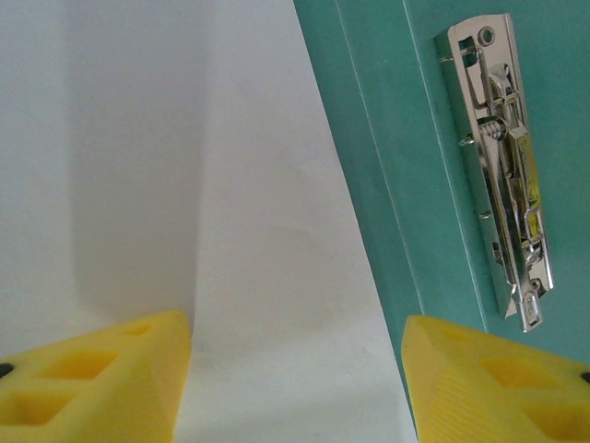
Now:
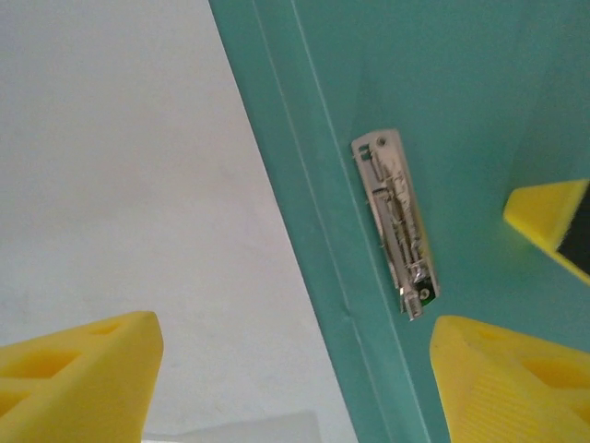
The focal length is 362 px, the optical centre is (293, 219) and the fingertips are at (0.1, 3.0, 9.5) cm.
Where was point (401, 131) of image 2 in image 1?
[515, 20]
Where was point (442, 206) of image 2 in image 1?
[570, 149]
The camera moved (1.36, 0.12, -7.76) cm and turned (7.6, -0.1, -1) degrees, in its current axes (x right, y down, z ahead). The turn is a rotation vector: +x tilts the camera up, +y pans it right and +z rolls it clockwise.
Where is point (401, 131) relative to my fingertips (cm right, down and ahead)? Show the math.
Match in image 1: (515, 20)
Lens distortion: small
Corrected for the turn = (515, 20) rotated by (-7.6, 0.1, 1) degrees = (505, 82)
Disparity in x = 505 - 401 = 104 px
Pixels from centre = 505 - 293 = 212 px
Depth = (focal length · move right - pixels from centre · move ahead) / disparity = (362 · 1.36 - 212 · (-7.76)) / 104 = (492.32 - (-1645.12)) / 104 = 2137.44 / 104 = 20.6 cm
Right of the camera = (x - centre x) · depth / focal length = (401 - 293) · 20.6 / 362 = 6.1 cm
Down from the camera = (y - centre y) · depth / focal length = (131 - 219) · 20.6 / 362 = -5.0 cm
From the fingertips = (right, down, depth) - fingertips = (6.1, -5.0, 20.6) - (0.1, 3.0, 9.5) = (6.0, -8.0, 11.1) cm
Between the fingers? no
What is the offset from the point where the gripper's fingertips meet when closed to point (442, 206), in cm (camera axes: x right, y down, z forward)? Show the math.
Match in image 1: (570, 149)
Lens distortion: small
Corrected for the turn = (570, 149) rotated by (-7.6, 0.1, 1) degrees = (567, 203)
Disparity in x = 567 - 442 = 125 px
Pixels from centre = 567 - 293 = 274 px
Depth = (focal length · move right - pixels from centre · move ahead) / disparity = (362 · 1.36 - 274 · (-7.76)) / 125 = (492.32 - (-2126.24)) / 125 = 2618.56 / 125 = 20.9 cm
Right of the camera = (x - centre x) · depth / focal length = (442 - 293) · 20.9 / 362 = 8.6 cm
Down from the camera = (y - centre y) · depth / focal length = (206 - 219) · 20.9 / 362 = -0.8 cm
From the fingertips = (right, down, depth) - fingertips = (8.6, -0.8, 20.9) - (0.1, 3.0, 9.5) = (8.5, -3.8, 11.4) cm
Between the fingers? no
